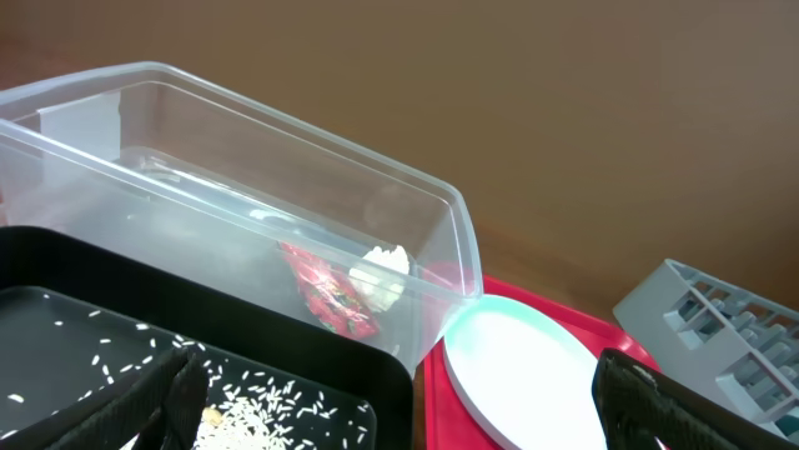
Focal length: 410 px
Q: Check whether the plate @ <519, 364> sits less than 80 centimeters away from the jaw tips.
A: Yep
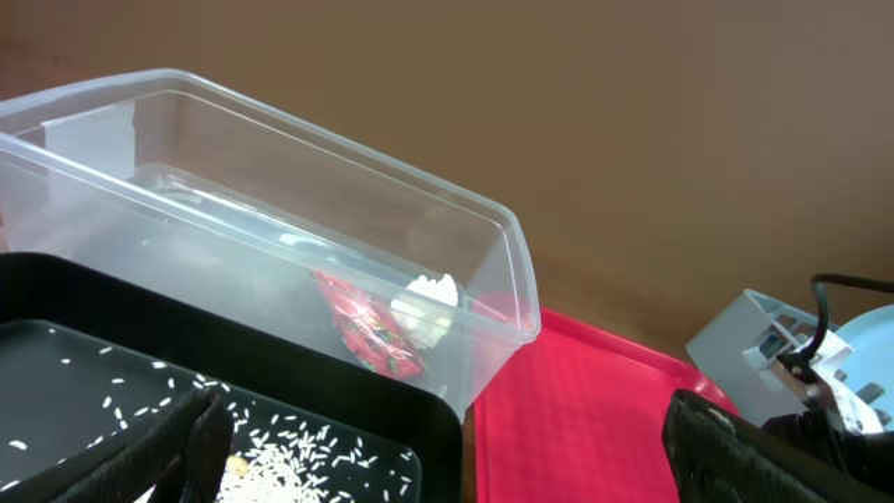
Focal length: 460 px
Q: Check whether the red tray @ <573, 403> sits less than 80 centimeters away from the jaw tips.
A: Yep
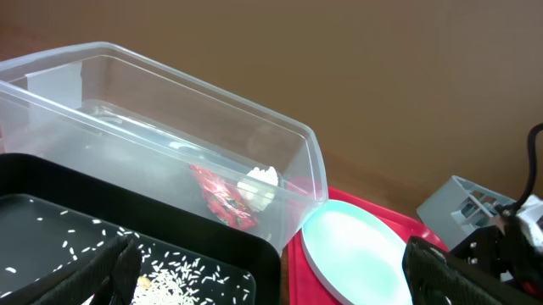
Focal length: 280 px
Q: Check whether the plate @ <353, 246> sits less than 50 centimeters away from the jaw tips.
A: Yep
